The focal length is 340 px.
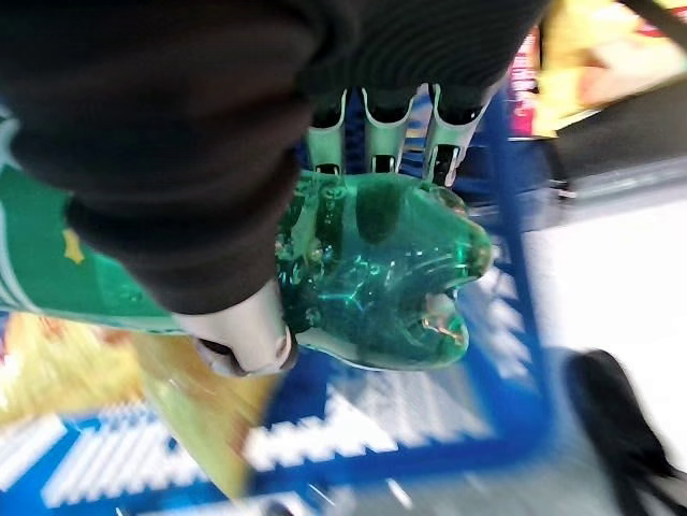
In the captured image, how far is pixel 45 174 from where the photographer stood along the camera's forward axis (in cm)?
4.8

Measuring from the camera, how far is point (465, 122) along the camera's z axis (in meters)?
0.119

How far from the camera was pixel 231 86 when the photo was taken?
4.5 centimetres

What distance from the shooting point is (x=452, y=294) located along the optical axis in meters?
0.097

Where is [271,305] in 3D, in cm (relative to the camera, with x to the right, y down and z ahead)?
(-1.3, 0.8, 8.1)

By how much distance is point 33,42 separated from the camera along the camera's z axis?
0.119ft

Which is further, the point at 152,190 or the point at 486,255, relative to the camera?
the point at 486,255

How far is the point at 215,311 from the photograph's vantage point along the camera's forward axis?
0.230ft

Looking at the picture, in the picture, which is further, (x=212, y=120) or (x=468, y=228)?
(x=468, y=228)

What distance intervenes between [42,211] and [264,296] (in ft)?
0.238

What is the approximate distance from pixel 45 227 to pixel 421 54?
0.350 ft

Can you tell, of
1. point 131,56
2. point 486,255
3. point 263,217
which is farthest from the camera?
point 486,255

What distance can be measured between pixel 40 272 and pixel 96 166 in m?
0.075

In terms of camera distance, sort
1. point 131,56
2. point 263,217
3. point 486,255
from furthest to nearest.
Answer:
point 486,255, point 263,217, point 131,56

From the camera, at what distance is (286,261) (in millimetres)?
102

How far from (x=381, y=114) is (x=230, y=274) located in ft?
0.294

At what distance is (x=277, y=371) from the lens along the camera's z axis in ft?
0.331

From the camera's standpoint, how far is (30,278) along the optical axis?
9.8 cm

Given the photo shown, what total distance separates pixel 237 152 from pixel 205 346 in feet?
0.174

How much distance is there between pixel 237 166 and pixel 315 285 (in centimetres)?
5.5

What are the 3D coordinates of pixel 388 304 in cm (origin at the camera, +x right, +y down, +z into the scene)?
(1.7, 0.9, 9.7)

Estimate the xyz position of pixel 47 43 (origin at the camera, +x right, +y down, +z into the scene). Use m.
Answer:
(-0.031, -0.025, 0.037)

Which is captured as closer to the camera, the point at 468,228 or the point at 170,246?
the point at 170,246
